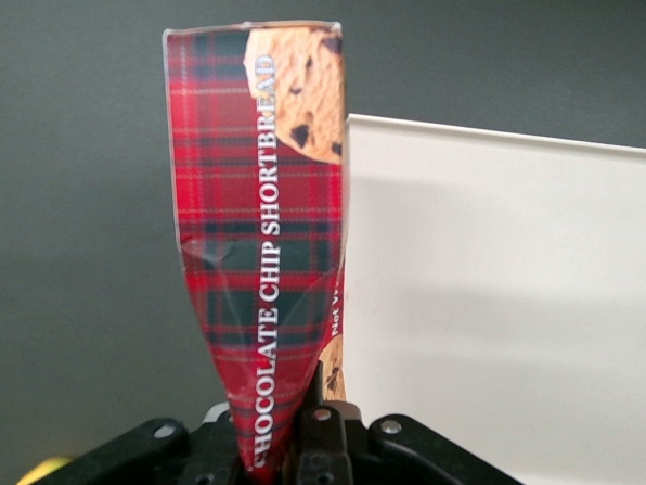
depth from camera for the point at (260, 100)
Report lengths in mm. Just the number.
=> 95
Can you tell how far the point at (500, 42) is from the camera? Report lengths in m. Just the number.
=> 0.311
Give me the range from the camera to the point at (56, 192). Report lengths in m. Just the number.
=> 0.310
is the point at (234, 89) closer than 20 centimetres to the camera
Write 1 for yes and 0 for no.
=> 1
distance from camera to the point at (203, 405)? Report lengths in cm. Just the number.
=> 33.0
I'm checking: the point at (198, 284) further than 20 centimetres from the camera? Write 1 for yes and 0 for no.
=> 0
